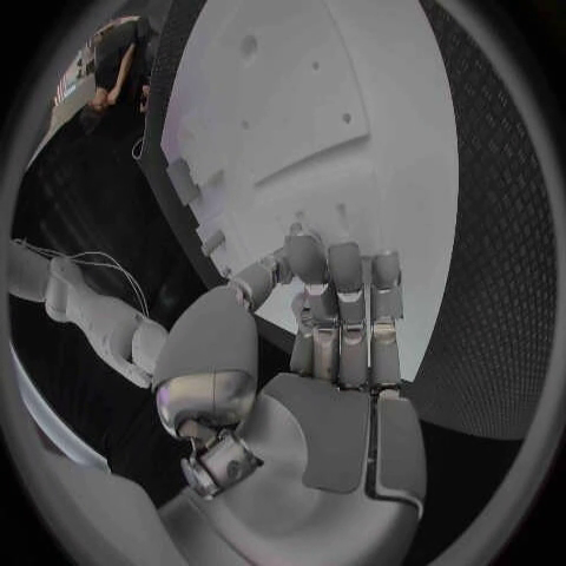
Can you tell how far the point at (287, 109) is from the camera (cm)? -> 8.7 cm
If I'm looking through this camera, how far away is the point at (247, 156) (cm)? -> 13.0 cm
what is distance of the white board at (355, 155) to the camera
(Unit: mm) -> 89 mm
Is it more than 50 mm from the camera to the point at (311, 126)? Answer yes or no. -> yes
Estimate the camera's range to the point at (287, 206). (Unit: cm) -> 13.7 cm
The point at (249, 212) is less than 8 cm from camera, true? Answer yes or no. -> no
